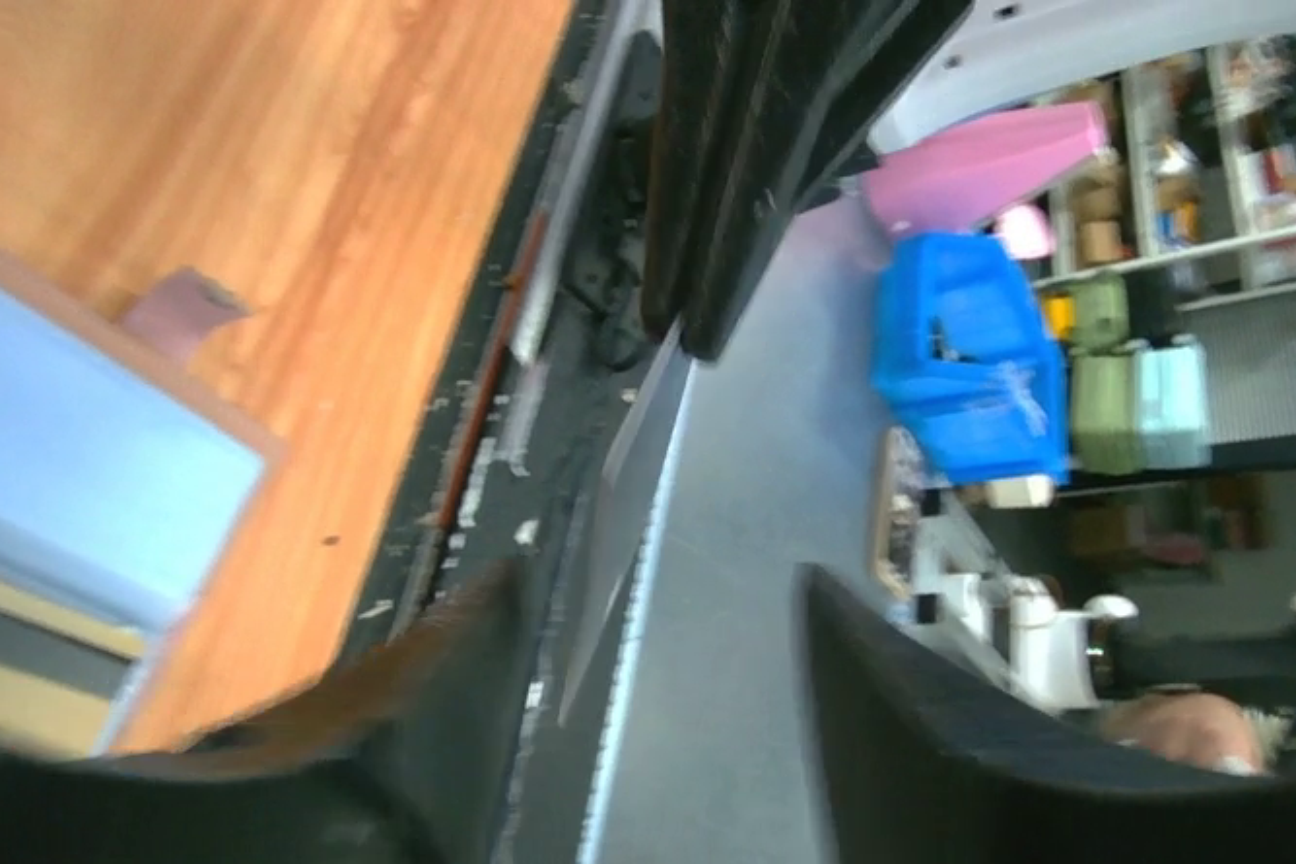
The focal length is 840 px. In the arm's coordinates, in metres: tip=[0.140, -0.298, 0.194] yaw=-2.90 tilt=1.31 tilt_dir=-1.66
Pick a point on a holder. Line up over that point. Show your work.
Holder: at (43, 447)
Going straight down, the gripper lands at: (190, 621)
Gap right in the picture ≈ -0.049 m
Gap up in the picture ≈ 0.043 m
Picture right, in the arm's axes = (cos(yaw), sin(yaw)) = (cos(-2.90), sin(-2.90)) = (-0.971, -0.239)
Picture up, in the arm's axes = (-sin(yaw), cos(yaw)) = (0.239, -0.971)
Move = gap right × picture right + gap up × picture up = -0.049 × (-0.971, -0.239) + 0.043 × (0.239, -0.971) = (0.058, -0.030) m
Goal = tip + move = (0.140, -0.298) + (0.058, -0.030) = (0.198, -0.328) m
Length of the move = √(0.058² + (-0.030)²) = 0.065 m
Lined up already (within 0.02 m)? 0.065 ≥ 0.02, so no
